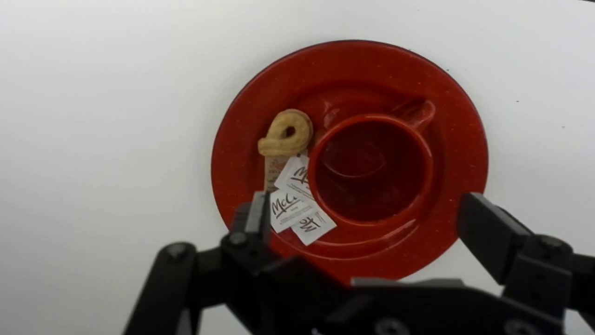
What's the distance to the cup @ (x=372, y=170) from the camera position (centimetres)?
33.4 cm
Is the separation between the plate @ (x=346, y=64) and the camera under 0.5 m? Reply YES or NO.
YES
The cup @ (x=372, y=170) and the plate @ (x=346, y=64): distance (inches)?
4.1 in
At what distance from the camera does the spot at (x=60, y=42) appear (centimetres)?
31.0 cm
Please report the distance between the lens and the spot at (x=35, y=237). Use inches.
15.9 in
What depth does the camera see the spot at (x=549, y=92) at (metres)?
0.304 m
